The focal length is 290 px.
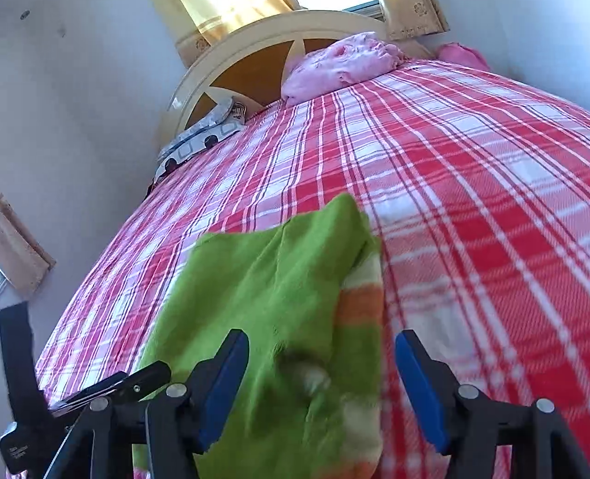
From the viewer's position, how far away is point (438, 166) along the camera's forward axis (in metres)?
0.271

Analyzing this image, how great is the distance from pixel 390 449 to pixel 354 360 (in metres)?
0.056

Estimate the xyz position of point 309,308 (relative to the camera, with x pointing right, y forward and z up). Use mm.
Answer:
(9, 167, -41)

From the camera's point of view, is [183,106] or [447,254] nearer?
[447,254]

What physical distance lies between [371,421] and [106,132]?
7.495 ft

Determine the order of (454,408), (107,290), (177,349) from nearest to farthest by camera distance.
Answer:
(454,408) < (177,349) < (107,290)

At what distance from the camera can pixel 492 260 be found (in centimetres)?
15.4

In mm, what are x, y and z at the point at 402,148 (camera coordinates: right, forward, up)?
(137, 339, 121)

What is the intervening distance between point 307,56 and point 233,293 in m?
1.423

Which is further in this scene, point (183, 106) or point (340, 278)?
point (183, 106)

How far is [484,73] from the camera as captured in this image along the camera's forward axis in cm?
54.5

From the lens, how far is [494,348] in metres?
0.112

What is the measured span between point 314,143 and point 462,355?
1.557 ft

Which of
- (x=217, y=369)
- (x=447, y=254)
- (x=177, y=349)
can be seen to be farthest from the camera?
(x=177, y=349)

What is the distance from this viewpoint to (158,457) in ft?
0.151

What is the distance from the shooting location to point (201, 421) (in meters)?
0.064

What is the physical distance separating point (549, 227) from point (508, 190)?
0.058m

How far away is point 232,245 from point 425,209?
202 mm

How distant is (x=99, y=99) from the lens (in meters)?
1.509

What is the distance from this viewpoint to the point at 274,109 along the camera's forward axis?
4.312 feet

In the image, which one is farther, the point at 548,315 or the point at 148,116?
the point at 148,116

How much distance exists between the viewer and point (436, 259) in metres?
0.179

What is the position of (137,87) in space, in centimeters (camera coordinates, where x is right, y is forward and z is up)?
(-106.1, 149.1, 102.6)
